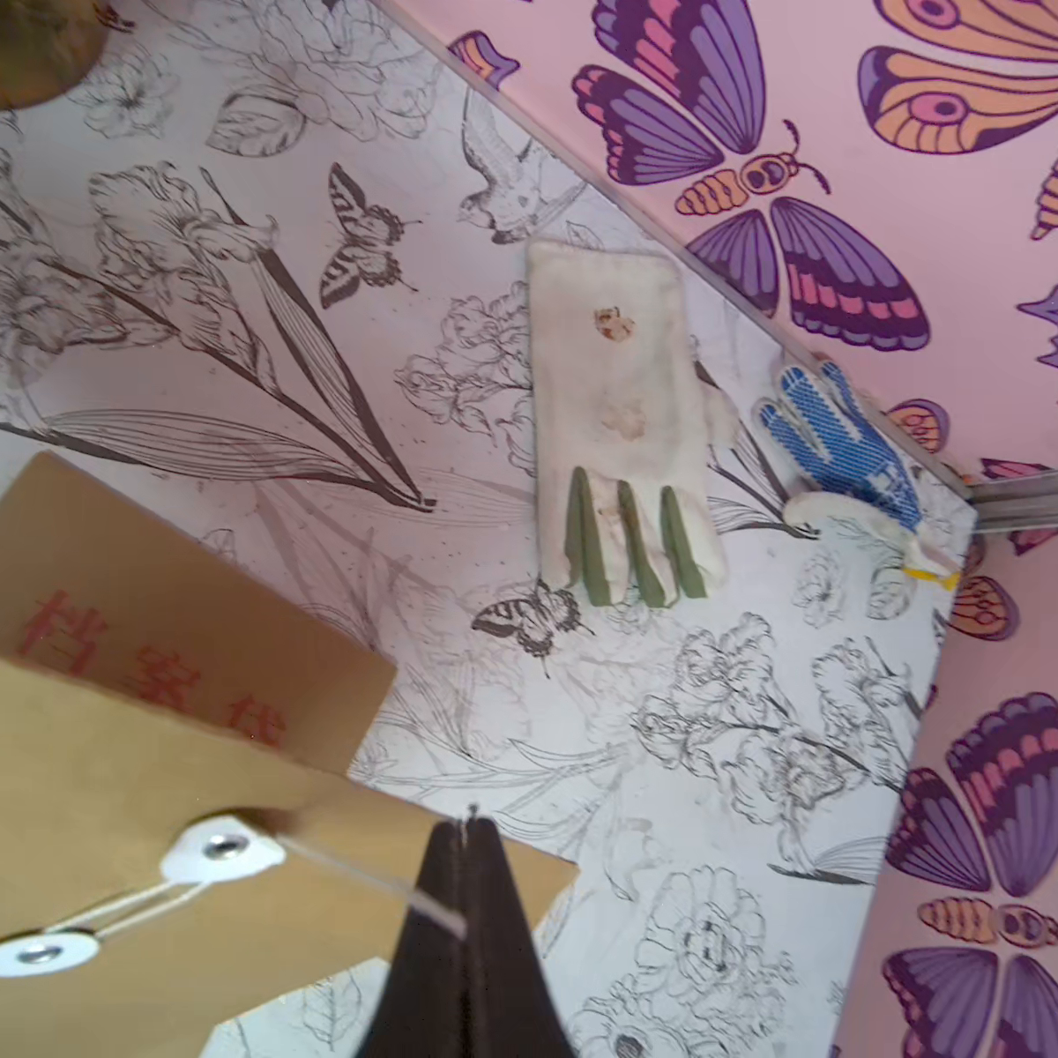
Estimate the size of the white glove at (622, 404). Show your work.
True span ~ 23.3 cm
Edge pixels: (613, 253), (634, 578)
Apparent span = sqrt((634 - 613)**2 + (578 - 253)**2) = 326 px
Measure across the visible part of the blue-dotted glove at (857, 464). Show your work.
True span ~ 16.8 cm
Edge pixels: (780, 374), (914, 529)
Apparent span = sqrt((914 - 780)**2 + (529 - 374)**2) = 205 px
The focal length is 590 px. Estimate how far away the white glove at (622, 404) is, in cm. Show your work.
Depth = focal length * true span / apparent span = 590 * 23.3 / 326 = 42.2 cm
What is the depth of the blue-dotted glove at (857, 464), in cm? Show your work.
Depth = focal length * true span / apparent span = 590 * 16.8 / 205 = 48.4 cm
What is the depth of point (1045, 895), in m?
0.43
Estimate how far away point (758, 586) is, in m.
0.48
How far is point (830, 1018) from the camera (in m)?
0.46
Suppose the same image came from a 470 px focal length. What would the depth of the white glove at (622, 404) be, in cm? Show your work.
Depth = focal length * true span / apparent span = 470 * 23.3 / 326 = 33.6 cm
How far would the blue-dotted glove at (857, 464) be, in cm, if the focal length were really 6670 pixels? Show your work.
Depth = focal length * true span / apparent span = 6670 * 16.8 / 205 = 546.6 cm
